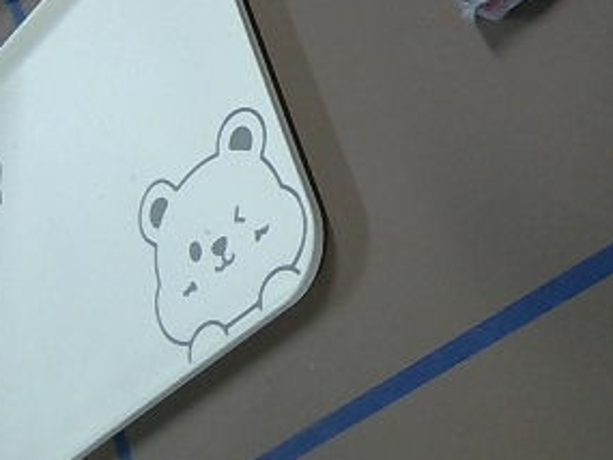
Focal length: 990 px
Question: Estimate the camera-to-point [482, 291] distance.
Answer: Approximately 15.7 inches

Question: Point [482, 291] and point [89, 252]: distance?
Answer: Approximately 10.6 inches

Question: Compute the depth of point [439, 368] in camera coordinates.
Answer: Approximately 16.2 inches

